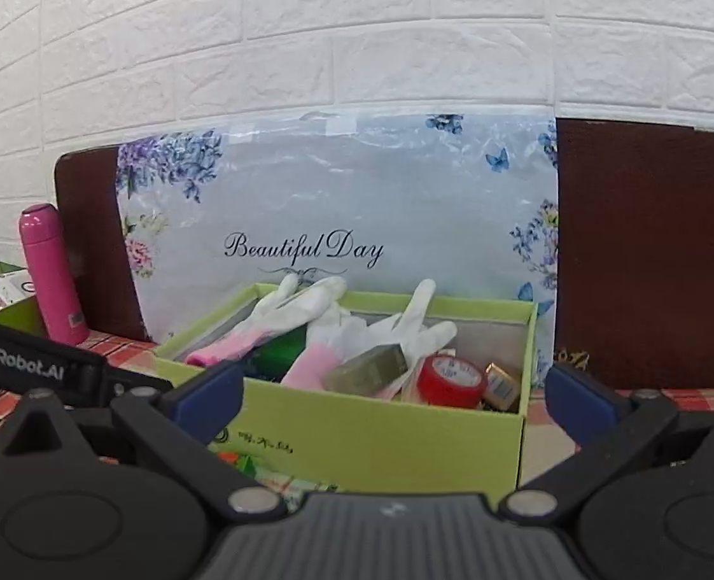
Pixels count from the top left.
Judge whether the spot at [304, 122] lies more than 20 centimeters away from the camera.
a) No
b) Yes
b
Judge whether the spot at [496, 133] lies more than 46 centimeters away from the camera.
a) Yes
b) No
b
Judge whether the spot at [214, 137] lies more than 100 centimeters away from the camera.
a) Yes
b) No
b
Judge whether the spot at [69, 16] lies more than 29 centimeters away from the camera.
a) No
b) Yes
b
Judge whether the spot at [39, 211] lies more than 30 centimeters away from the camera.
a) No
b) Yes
b
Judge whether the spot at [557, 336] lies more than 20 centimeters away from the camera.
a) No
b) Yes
b
